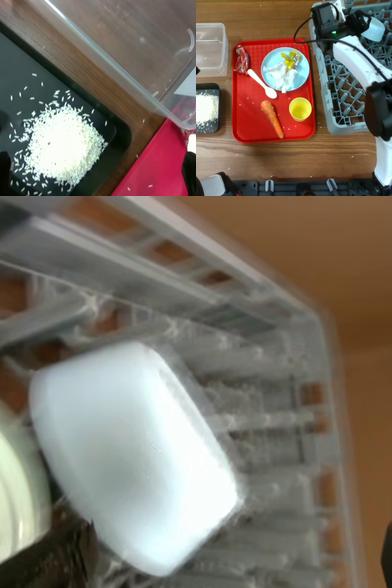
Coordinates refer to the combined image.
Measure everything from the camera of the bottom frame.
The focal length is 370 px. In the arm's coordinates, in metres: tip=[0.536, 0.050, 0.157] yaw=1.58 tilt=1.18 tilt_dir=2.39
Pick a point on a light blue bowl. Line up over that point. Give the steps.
Light blue bowl: at (138, 471)
Spot straight below the gripper: (75, 531)
Offset right in the picture ≈ 0.017 m
Offset up in the picture ≈ 0.022 m
Picture right, in the arm's axes = (cos(yaw), sin(yaw)) = (cos(1.58), sin(1.58)) = (-0.009, 1.000)
Picture up, in the arm's axes = (-sin(yaw), cos(yaw)) = (-1.000, -0.009)
Move = offset right × picture right + offset up × picture up = 0.017 × (-0.009, 1.000) + 0.022 × (-1.000, -0.009) = (-0.022, 0.017) m
Goal = tip + move = (0.536, 0.050) + (-0.022, 0.017) = (0.514, 0.067) m
Length of the move = √((-0.022)² + 0.017²) = 0.028 m
Lined up to begin with (within 0.02 m)? 0.028 ≥ 0.02, so no
